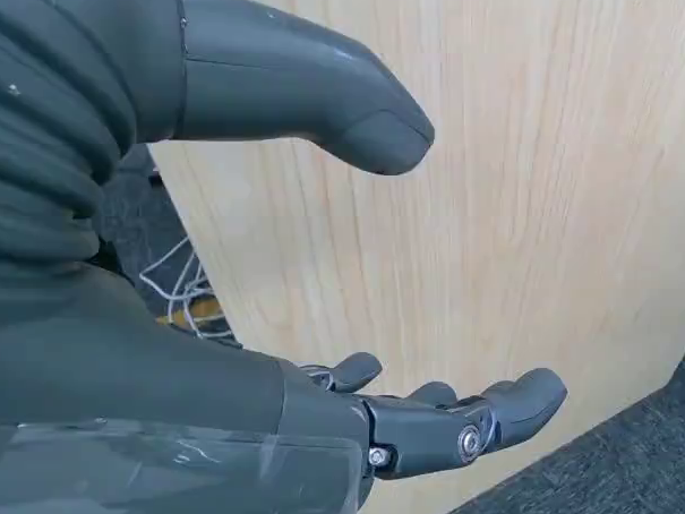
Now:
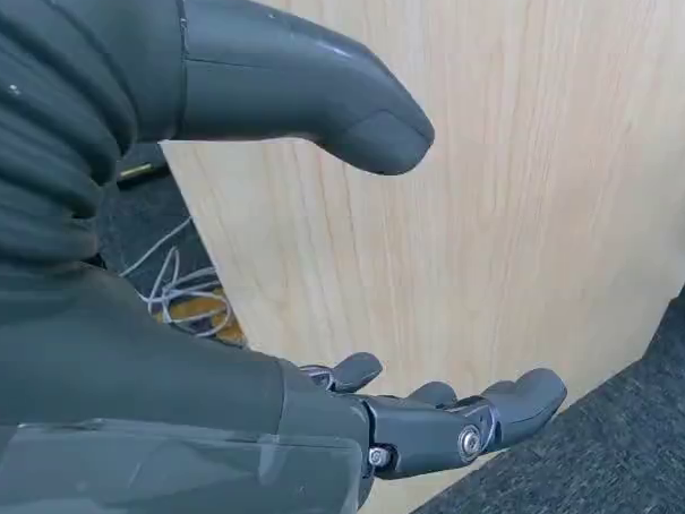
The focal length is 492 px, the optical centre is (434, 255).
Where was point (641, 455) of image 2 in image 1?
[659, 490]
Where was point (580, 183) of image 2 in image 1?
[605, 210]
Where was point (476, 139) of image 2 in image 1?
[495, 163]
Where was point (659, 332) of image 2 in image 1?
out of view
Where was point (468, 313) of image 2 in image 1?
[481, 337]
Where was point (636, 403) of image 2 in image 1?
[657, 434]
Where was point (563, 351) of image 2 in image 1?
[581, 378]
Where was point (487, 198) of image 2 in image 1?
[505, 222]
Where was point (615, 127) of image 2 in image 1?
[645, 153]
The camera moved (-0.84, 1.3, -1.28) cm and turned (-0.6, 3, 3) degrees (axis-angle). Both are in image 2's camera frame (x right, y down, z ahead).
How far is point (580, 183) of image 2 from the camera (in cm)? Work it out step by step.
In image 1: (605, 210)
Lens distortion: small
Corrected for the turn = (605, 210) rotated by (0.6, -3, -3) degrees = (574, 197)
Parallax in y = 197 - 183 = 14 px
Pixels from centre = 197 - 255 = -58 px
Depth = (focal length · move down - pixels from centre · move ahead) / parallax = (492 · 1.3 - (-58) · (-1.28)) / 14 = (639.6 - 74.24) / 14 = 565.36 / 14 = 40.4 cm
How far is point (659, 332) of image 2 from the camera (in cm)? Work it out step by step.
In image 1: out of view, so can't triangulate
Depth by eye ≈ 89.0 cm
